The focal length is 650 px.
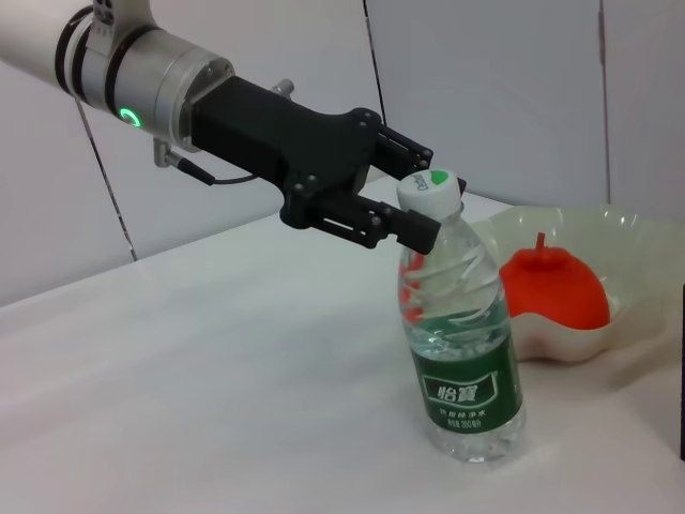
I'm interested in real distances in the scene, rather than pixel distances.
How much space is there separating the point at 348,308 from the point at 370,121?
29.1 cm

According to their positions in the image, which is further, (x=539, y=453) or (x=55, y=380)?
(x=55, y=380)

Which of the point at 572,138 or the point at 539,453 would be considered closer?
the point at 539,453

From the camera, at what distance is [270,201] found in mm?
929

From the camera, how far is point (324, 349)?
557mm

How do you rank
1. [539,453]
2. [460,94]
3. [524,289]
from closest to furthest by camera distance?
1. [539,453]
2. [524,289]
3. [460,94]

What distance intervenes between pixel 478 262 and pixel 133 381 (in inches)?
13.67

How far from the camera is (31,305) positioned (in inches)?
30.87

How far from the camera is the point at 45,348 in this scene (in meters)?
0.666

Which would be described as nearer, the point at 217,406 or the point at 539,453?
the point at 539,453

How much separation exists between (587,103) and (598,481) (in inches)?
15.91

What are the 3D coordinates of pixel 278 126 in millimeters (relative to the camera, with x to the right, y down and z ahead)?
(-37, -69, 341)

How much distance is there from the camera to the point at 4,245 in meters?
0.786

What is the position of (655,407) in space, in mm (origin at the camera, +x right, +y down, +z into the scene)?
(193, 94, 413)

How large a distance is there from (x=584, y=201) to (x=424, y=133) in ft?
0.904

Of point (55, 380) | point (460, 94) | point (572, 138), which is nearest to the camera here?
point (55, 380)

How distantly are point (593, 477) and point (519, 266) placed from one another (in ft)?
0.541

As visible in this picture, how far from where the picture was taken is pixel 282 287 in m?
0.695

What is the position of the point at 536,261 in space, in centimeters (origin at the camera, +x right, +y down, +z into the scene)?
(13.8, 0.3, 48.0)

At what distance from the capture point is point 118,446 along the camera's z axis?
0.487 metres

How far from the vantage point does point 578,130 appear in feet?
2.186

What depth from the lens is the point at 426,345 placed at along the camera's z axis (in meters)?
0.380

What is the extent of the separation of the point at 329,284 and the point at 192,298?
15.6 cm
